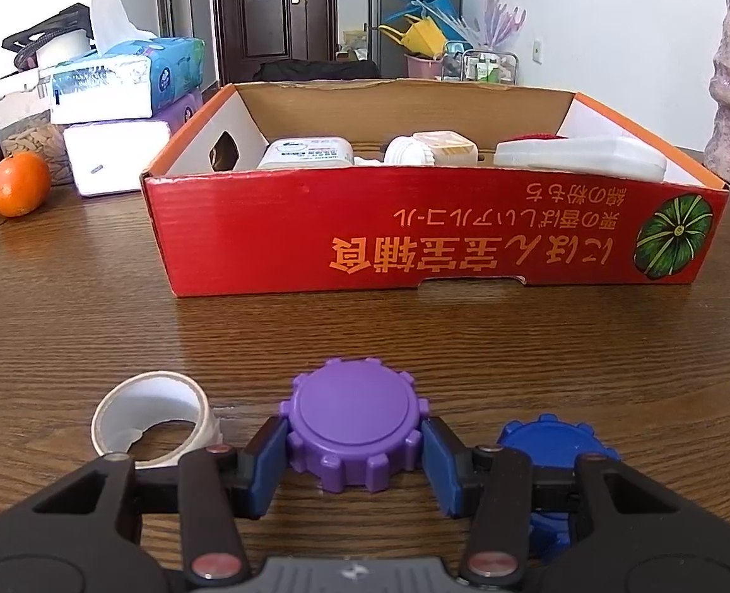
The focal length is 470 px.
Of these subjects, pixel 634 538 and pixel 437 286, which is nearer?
pixel 634 538

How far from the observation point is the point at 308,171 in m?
0.195

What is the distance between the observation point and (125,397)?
0.500 ft

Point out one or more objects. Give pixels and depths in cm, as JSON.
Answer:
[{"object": "blue gear-edged lid", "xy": [551, 446], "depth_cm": 14.4}, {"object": "purple plastic gear-edged lid", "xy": [356, 424], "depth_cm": 14.0}, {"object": "printed green pumpkin", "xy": [674, 238], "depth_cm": 22.9}, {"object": "brown wooden tabletop", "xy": [43, 333], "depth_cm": 21.2}]

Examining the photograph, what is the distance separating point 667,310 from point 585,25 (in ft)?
4.510

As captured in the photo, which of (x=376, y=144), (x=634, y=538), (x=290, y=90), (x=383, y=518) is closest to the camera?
(x=634, y=538)

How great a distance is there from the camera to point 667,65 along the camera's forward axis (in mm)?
849

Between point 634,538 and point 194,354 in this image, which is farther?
point 194,354

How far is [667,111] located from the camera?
0.886 m

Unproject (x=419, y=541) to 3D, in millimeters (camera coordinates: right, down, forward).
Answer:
(18, 78, 135)

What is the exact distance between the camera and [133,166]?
342mm

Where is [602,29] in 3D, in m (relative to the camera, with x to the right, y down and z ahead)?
(0.697, -0.788, 1.097)

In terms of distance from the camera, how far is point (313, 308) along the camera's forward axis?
0.230 m

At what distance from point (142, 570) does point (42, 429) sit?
15.5 centimetres

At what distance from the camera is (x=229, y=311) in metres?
0.227

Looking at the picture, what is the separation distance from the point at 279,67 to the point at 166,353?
158.7 centimetres

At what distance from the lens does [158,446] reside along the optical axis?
0.527 feet

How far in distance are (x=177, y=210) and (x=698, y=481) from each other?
25.3cm
